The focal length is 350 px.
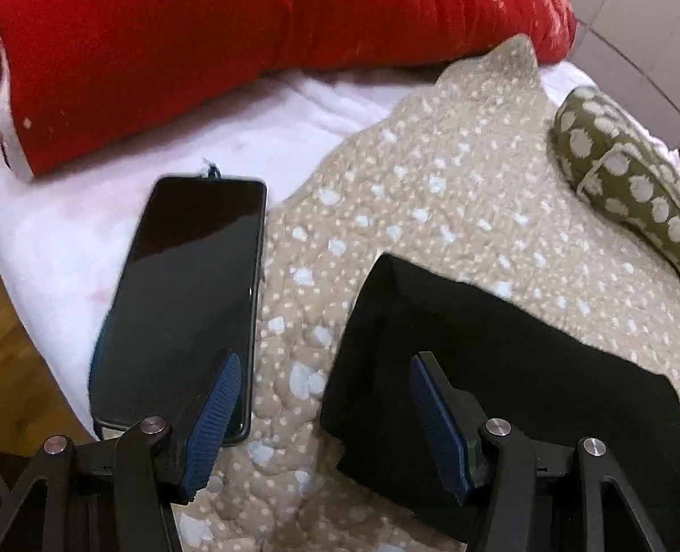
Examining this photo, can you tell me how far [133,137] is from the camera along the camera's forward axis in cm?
22.2

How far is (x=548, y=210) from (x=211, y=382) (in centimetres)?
35.6

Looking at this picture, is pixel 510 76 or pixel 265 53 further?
pixel 510 76

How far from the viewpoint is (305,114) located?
28.6cm

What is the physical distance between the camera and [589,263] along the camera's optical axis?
0.292 meters

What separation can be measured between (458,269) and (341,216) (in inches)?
3.52

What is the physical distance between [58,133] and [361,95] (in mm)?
286

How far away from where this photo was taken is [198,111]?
259mm

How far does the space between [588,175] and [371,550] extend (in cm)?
43.5

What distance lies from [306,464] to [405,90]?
1.299 ft

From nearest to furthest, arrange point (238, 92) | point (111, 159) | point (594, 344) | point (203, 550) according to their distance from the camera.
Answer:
point (203, 550)
point (111, 159)
point (594, 344)
point (238, 92)

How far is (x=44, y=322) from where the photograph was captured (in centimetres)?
14.0

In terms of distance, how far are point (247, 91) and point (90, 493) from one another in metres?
0.321

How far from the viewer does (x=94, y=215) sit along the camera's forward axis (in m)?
0.174

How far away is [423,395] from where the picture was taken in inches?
3.87

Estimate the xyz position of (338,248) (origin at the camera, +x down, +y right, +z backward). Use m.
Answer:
(-0.017, -0.001, -0.214)

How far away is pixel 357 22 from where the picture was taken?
0.260 meters

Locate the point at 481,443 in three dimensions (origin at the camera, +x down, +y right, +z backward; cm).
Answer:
(3.9, 3.3, -7.0)

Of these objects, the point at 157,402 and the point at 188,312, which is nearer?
the point at 157,402

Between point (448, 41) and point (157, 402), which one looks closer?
point (157, 402)

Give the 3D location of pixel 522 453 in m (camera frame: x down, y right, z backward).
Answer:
(0.039, 0.041, -0.063)

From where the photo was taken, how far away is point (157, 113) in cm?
20.8

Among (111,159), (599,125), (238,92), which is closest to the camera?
(111,159)
